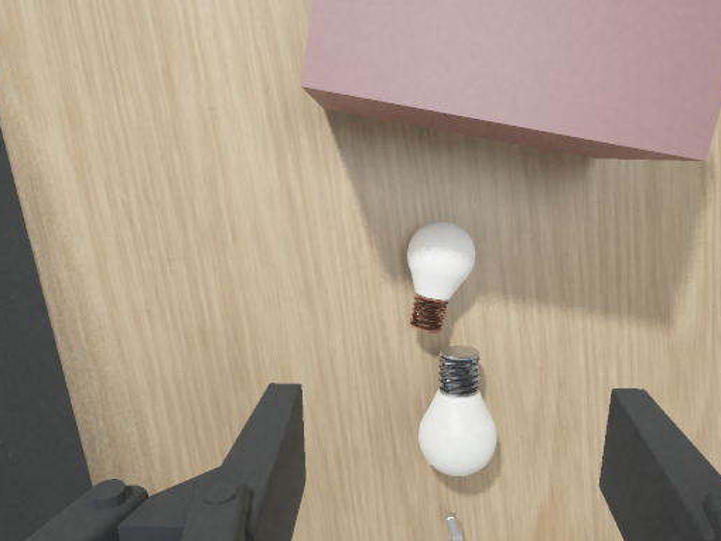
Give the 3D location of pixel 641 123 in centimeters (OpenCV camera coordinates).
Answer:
(7.6, -4.0, 17.2)

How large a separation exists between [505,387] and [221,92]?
170 millimetres

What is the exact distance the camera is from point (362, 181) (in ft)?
0.859

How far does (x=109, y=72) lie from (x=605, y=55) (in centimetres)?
18.4

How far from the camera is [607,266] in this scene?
0.875 ft

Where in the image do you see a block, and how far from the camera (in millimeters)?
(533, 47), 169 millimeters

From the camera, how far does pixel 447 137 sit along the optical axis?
0.258m

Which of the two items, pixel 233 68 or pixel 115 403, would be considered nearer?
pixel 233 68

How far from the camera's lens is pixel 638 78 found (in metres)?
0.170

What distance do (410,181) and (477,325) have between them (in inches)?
2.65

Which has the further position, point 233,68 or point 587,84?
point 233,68

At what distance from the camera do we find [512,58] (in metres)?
0.170

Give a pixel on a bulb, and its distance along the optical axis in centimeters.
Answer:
(458, 417), 25.0 centimeters

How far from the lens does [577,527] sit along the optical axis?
0.288 m

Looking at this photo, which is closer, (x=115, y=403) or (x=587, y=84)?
(x=587, y=84)

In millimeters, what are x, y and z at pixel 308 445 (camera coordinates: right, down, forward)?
(-23, 77, 283)

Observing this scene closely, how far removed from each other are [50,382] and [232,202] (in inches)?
44.58

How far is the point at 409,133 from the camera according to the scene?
258 millimetres

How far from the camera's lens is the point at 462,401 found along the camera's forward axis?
0.252 metres
